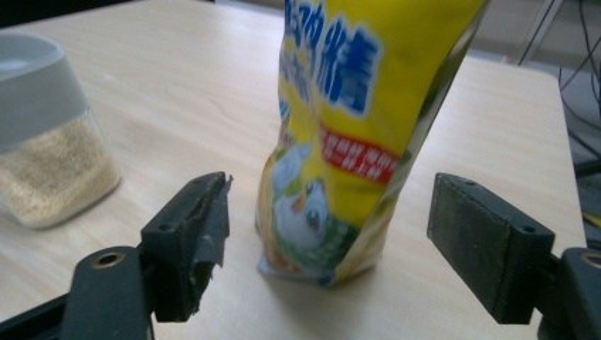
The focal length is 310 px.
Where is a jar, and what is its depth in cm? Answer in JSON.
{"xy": [48, 133], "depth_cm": 18.3}
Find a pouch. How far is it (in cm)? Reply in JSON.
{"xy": [355, 133], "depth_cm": 9.6}
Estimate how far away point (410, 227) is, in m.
0.227
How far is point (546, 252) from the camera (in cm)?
6.6
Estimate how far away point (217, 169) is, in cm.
26.6
